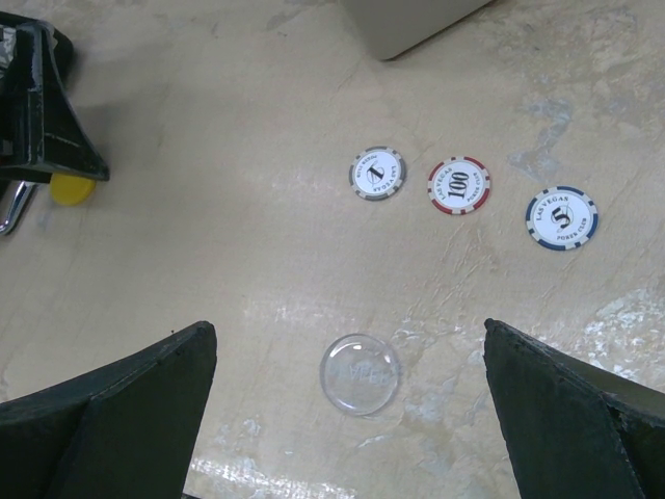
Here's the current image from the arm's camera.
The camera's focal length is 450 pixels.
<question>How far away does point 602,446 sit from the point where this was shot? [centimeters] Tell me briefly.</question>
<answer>The estimated depth of point 602,446 from the camera is 7.5 cm.</answer>
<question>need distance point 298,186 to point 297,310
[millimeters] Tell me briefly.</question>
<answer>The distance of point 298,186 from point 297,310 is about 91 mm.</answer>
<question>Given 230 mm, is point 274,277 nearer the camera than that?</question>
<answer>No.</answer>
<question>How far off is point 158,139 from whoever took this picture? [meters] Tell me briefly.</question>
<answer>Point 158,139 has a depth from the camera of 0.395 m.</answer>
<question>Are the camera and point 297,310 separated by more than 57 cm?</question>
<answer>No.</answer>
